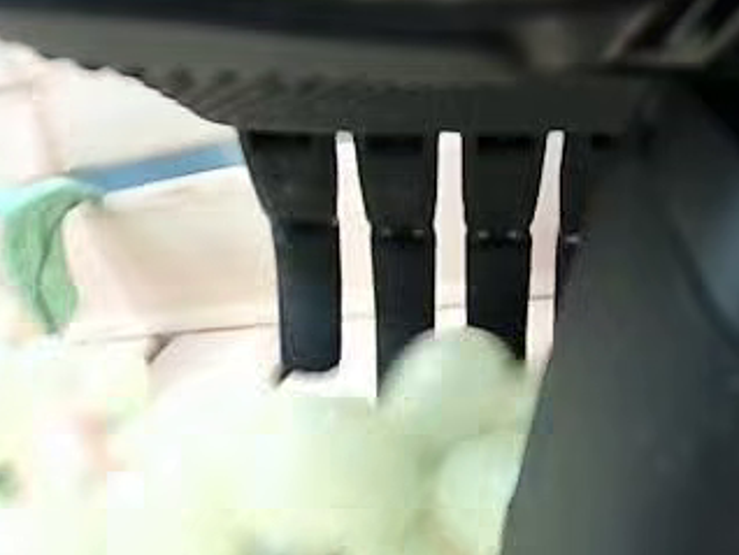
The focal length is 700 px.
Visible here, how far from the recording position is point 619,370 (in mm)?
60

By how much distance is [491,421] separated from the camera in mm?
113

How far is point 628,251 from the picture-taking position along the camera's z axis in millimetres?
60

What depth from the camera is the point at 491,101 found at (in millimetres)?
76

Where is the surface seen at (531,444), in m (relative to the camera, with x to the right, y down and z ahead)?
(0.017, 0.018, 0.072)

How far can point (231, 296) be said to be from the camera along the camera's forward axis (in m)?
0.284

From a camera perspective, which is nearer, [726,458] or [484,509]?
[726,458]

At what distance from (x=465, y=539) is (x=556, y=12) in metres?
0.075

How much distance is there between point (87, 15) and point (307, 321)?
3.25 inches

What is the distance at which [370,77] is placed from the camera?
0.065 metres

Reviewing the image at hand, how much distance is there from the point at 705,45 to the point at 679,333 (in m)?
0.022

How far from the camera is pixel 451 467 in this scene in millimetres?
106

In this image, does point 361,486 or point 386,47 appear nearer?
point 386,47

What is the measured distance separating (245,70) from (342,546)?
7.6 centimetres

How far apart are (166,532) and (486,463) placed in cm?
6.0

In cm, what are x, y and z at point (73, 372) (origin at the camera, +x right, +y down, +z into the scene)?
(-6.6, 2.2, 16.5)

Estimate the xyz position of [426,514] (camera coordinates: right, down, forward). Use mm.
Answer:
(9, 37, 107)

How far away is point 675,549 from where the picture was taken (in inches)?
2.23

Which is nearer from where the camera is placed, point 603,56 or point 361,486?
point 603,56

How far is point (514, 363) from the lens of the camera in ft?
0.408

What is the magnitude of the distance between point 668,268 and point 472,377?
0.068 m
